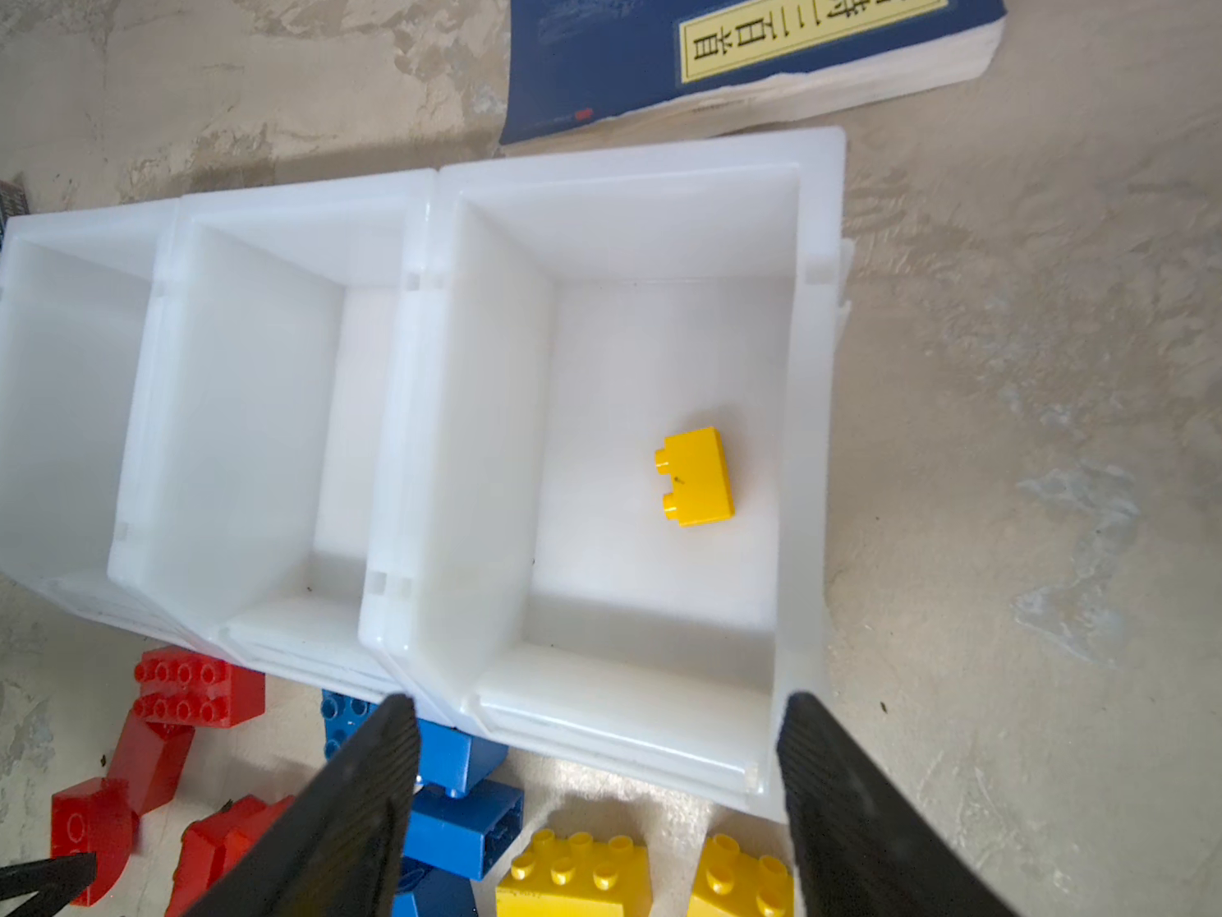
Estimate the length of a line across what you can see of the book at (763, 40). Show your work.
Actual span ≈ 19.4 cm
Edges: (512, 40), (999, 40)
Span in the image = 999 − 512 = 487 px
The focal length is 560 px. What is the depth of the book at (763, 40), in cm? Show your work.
Depth = focal length × actual span / span in the image = 560 × 19.4 / 487 = 22.3 cm
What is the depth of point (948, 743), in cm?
18.2
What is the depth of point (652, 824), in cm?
21.2
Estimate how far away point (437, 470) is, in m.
0.17
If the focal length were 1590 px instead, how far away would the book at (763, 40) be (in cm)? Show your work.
Depth = focal length × actual span / span in the image = 1590 × 19.4 / 487 = 63.3 cm
